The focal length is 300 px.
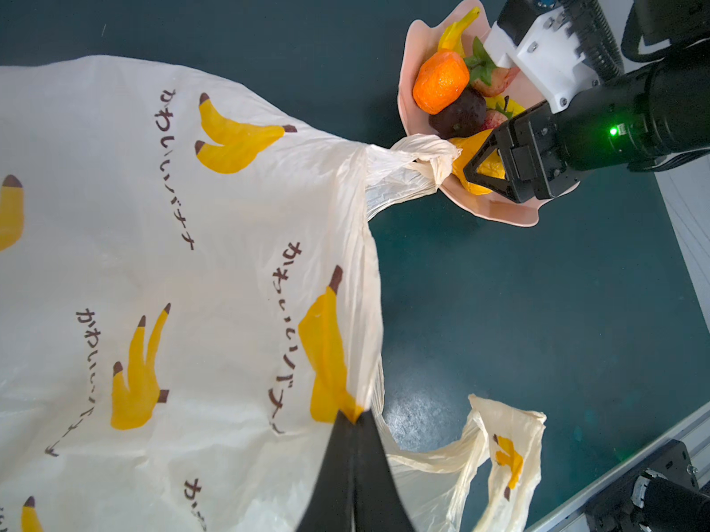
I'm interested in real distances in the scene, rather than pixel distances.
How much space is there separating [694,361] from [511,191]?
0.504 m

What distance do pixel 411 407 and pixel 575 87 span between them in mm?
309

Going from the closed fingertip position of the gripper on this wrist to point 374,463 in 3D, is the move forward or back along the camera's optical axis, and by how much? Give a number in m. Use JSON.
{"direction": "back", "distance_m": 0.023}

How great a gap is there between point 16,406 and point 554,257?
1.844ft

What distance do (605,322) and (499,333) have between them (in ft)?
0.623

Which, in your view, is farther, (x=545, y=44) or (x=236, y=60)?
(x=236, y=60)

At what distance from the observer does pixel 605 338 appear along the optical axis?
0.429 meters

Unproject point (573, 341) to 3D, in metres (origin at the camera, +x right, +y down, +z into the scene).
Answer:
(0.299, 0.096, 0.410)

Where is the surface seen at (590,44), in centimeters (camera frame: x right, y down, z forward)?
(16.9, -14.9, 21.4)

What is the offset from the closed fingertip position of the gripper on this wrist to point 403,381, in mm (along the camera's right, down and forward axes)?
(54, 68, 235)

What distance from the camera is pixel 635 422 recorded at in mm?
423

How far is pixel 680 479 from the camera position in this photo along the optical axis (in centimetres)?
42.4

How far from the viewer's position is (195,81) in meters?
0.161

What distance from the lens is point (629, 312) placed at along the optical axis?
0.452 m

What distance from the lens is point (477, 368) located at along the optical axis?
359mm

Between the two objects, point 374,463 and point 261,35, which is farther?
point 261,35

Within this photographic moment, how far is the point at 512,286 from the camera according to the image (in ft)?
1.288

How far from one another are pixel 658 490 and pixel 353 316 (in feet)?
1.728

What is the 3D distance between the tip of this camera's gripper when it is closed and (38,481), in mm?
208

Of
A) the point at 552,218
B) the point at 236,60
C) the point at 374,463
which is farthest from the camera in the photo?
the point at 552,218

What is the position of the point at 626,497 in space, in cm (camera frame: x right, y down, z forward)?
(34.8, 27.7, 38.6)

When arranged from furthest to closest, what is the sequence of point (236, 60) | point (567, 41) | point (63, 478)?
1. point (236, 60)
2. point (567, 41)
3. point (63, 478)

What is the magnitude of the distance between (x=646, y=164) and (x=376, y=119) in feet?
0.844

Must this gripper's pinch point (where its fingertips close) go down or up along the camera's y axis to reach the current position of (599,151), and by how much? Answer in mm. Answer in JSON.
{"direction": "up", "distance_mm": 125}

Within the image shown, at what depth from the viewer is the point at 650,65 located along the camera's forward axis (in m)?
0.182

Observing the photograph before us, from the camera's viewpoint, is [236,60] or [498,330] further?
[498,330]

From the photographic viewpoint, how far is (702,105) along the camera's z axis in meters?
0.159
